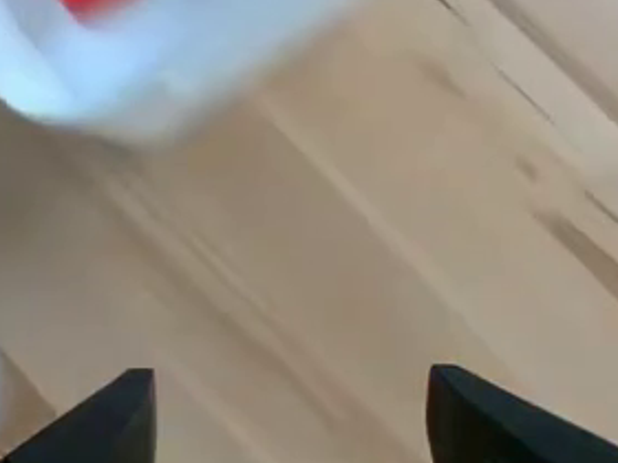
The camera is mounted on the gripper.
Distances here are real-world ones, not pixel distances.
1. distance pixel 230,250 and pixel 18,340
3.5 inches
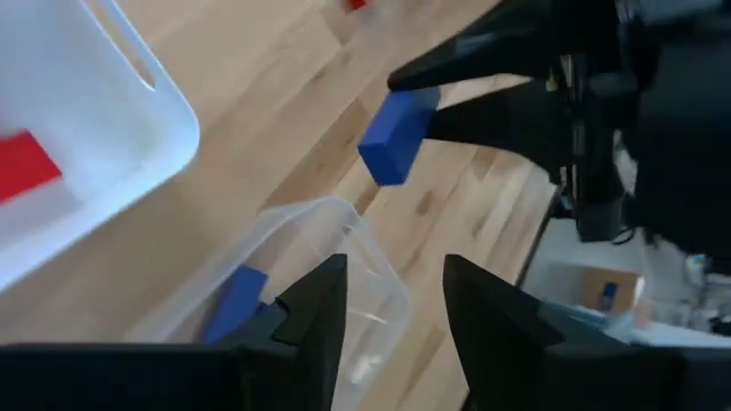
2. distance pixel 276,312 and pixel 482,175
19.7 inches
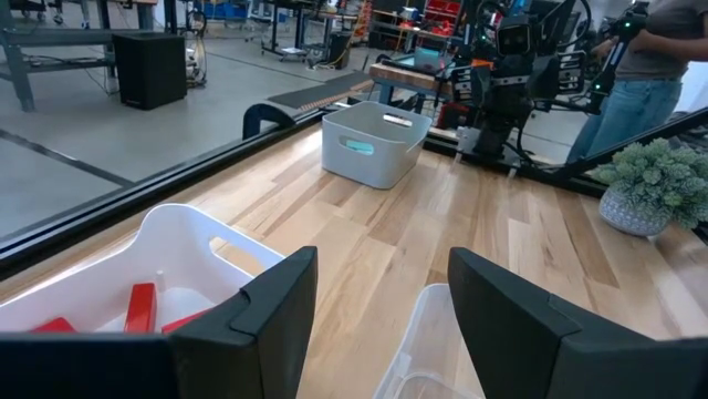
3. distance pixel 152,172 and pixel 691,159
97.9 inches
